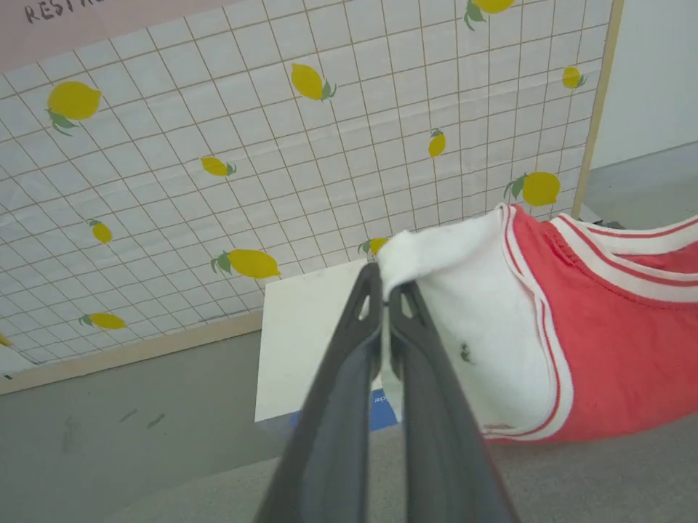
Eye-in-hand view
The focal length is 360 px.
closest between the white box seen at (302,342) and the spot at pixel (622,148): the white box seen at (302,342)
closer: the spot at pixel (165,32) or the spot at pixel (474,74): the spot at pixel (165,32)
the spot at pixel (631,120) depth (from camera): 32.1 in
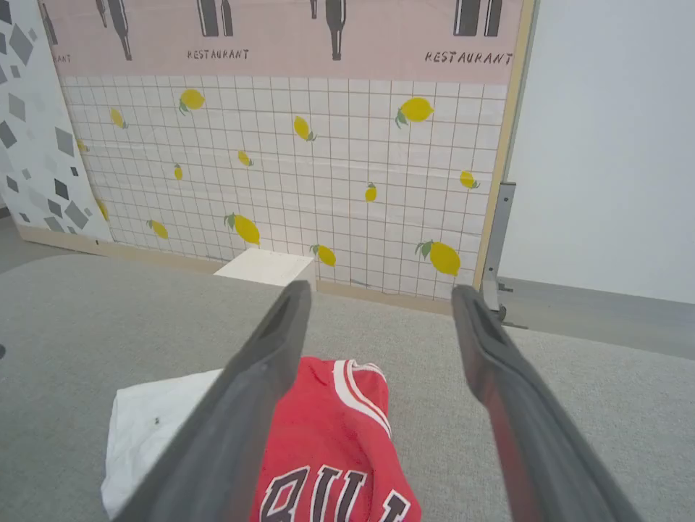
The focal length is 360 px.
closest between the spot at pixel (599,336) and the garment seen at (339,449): the garment seen at (339,449)
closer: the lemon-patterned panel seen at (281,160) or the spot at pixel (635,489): the spot at pixel (635,489)
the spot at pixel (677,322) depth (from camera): 38.4 in
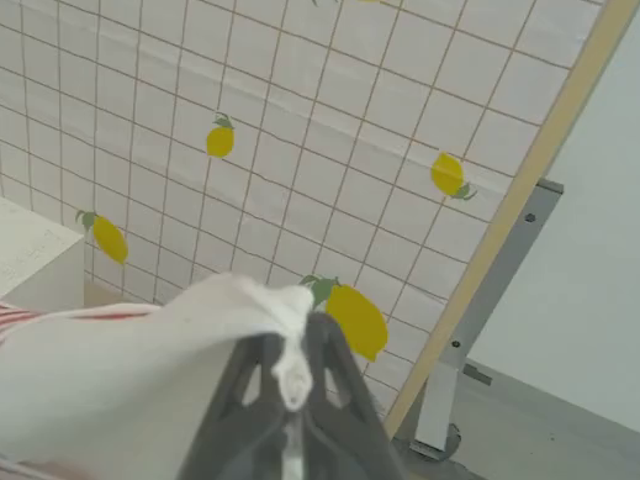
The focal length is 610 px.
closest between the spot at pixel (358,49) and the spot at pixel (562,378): the spot at pixel (358,49)
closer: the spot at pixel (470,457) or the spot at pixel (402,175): the spot at pixel (402,175)
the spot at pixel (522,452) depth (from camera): 35.2 in
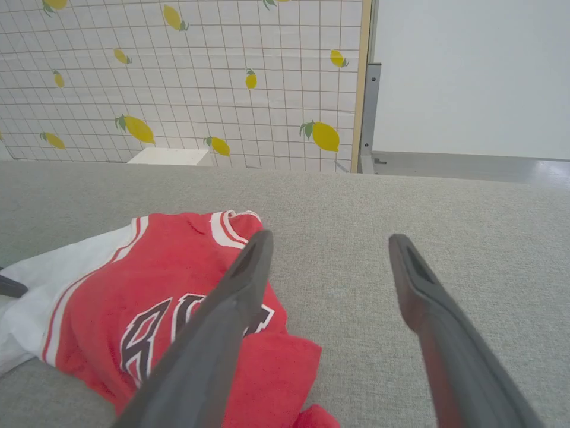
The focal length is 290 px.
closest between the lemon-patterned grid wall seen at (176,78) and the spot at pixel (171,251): the spot at pixel (171,251)
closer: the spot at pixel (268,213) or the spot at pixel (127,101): the spot at pixel (268,213)
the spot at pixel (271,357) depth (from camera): 5.8 in
